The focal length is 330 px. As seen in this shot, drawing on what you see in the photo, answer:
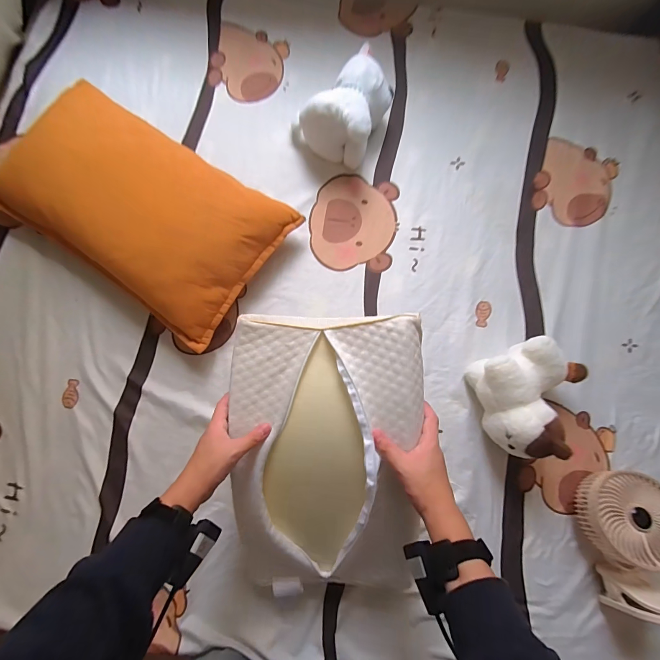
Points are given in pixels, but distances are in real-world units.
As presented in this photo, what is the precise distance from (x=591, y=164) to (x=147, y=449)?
1098mm

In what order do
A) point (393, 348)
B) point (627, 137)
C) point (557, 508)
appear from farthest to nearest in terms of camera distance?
point (627, 137), point (557, 508), point (393, 348)

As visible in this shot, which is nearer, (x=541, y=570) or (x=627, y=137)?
(x=541, y=570)

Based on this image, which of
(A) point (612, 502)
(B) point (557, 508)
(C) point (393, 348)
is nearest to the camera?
(C) point (393, 348)

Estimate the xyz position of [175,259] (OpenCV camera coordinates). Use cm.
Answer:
(-27.9, -12.7, 59.2)

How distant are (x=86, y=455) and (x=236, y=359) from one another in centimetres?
39.1

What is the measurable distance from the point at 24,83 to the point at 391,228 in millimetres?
878

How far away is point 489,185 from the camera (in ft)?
2.373

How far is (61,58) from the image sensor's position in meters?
0.750

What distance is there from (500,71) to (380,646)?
1.204 m

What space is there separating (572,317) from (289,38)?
89.4 cm

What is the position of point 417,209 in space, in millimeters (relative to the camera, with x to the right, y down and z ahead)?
(192, -265, 721)

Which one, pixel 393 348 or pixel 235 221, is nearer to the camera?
pixel 393 348

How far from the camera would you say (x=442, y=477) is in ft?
1.378

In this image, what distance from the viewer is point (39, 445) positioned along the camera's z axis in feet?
2.021

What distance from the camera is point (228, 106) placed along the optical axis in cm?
75.4

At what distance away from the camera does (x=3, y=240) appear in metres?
0.677

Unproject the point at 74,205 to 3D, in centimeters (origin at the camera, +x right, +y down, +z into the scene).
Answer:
(-46.9, -22.9, 59.9)

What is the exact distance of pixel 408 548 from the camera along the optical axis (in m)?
0.402

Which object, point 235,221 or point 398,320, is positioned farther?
point 235,221

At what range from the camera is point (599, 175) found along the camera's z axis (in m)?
0.708

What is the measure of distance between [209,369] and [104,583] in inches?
15.56

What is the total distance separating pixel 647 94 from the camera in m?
0.735
